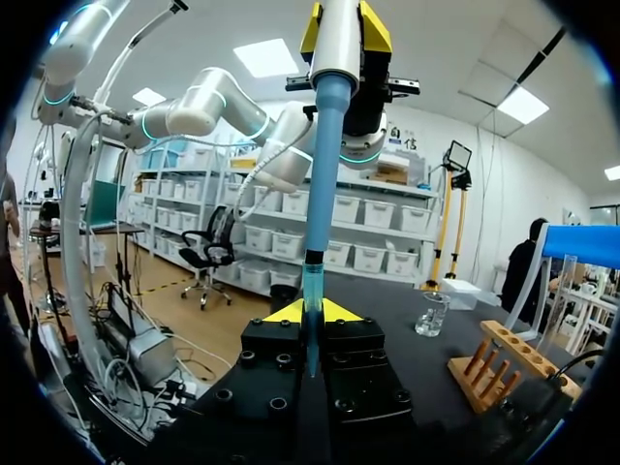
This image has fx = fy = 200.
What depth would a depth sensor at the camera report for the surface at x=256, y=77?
1.99 meters
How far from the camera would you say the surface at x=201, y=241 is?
2.16 meters
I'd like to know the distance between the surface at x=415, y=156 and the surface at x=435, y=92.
0.88 meters
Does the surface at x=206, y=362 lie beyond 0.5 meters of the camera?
Yes
